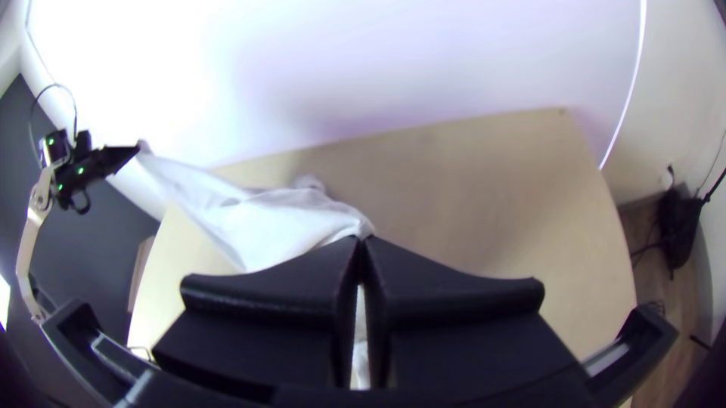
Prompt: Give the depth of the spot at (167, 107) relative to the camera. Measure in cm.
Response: 56.4 cm.

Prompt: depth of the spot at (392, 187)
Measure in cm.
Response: 45.4 cm.

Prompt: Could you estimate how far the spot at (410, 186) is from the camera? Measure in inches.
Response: 17.4 in.

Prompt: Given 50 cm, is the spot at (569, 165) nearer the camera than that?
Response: Yes.

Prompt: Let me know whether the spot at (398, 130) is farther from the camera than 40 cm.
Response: Yes.

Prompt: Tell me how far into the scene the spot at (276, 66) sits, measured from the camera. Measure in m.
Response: 0.476 m.

